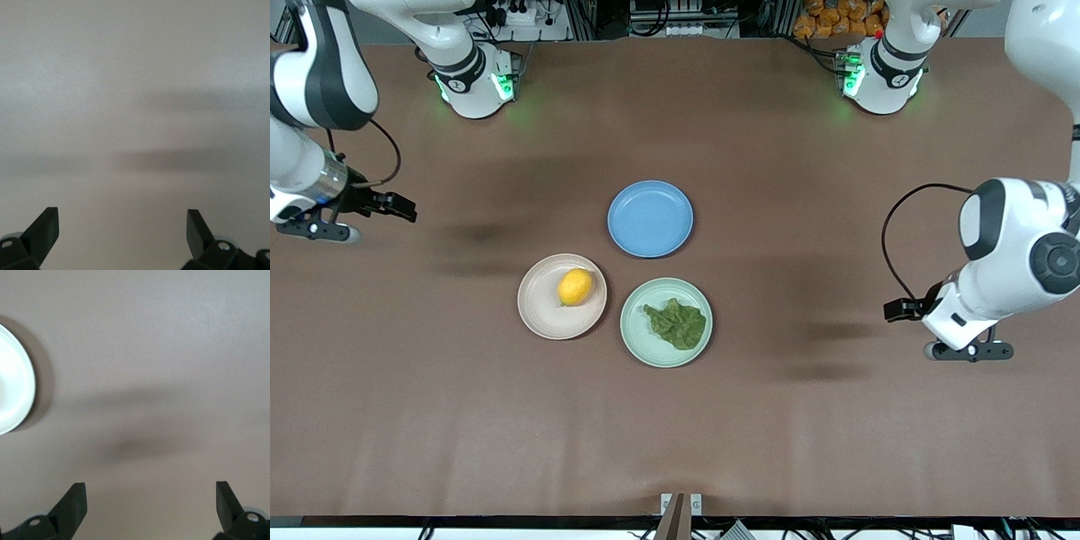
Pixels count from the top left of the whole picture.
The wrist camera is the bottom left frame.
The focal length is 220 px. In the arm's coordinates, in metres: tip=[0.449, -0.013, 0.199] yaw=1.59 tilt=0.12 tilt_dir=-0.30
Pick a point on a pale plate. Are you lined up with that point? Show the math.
Pale plate: pixel (10, 381)
Going straight down, the gripper lands at: (163, 411)
Offset right in the image ~ -0.245 m
Offset up in the image ~ 0.055 m
Image right, in the arm's axes = (cos(yaw), sin(yaw)) = (cos(1.59), sin(1.59)) = (-0.019, 1.000)
Image up, in the arm's axes = (-sin(yaw), cos(yaw)) = (-1.000, -0.019)
Move = offset right * image right + offset up * image up = -0.245 * (-0.019, 1.000) + 0.055 * (-1.000, -0.019) = (-0.050, -0.246) m
New position = tip + move = (0.449, -0.013) + (-0.050, -0.246) = (0.399, -0.259) m
Distance to move = sqrt((-0.050)**2 + (-0.246)**2) = 0.251 m
Lined up (within 0.02 m)? 0.251 >= 0.02, so no
